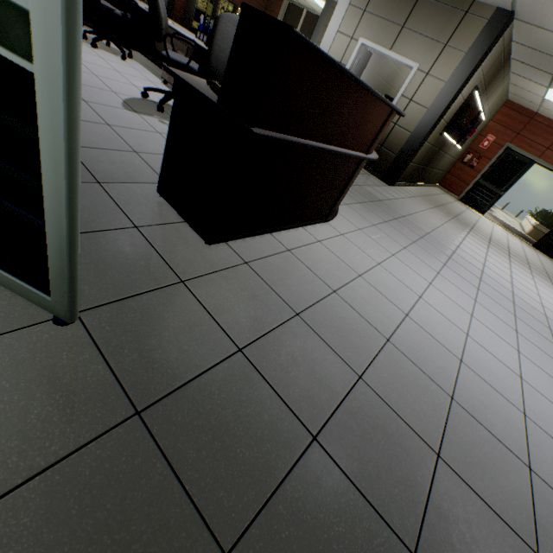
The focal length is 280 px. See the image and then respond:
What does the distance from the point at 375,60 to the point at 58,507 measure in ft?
35.8

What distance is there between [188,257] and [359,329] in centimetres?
121

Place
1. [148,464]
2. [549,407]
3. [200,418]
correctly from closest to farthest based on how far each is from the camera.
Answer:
1. [148,464]
2. [200,418]
3. [549,407]

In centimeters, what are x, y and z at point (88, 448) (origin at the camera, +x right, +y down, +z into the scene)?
(-57, 52, 84)

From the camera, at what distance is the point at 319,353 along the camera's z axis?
1547 mm

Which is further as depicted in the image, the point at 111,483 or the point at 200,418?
the point at 200,418

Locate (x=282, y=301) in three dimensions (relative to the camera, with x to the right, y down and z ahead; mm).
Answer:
(35, 161, 1742)

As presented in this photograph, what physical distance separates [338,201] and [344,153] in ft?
2.81

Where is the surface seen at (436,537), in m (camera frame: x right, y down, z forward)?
(0.63, 1.02, 1.08)

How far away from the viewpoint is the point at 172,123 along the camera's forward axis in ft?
5.73

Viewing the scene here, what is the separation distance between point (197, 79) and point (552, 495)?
126 inches

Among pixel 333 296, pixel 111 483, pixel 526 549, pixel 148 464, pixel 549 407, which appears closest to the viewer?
pixel 111 483

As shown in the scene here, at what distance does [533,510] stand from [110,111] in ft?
14.2

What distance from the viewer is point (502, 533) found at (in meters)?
1.21

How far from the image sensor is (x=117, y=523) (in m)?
0.75

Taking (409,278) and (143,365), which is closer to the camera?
(143,365)

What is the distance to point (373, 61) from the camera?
825cm

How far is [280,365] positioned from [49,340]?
95 centimetres

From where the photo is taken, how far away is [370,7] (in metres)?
5.95

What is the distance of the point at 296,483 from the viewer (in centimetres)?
101

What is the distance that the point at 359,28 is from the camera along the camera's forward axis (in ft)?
20.3

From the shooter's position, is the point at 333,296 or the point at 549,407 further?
the point at 549,407

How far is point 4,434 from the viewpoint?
2.59ft
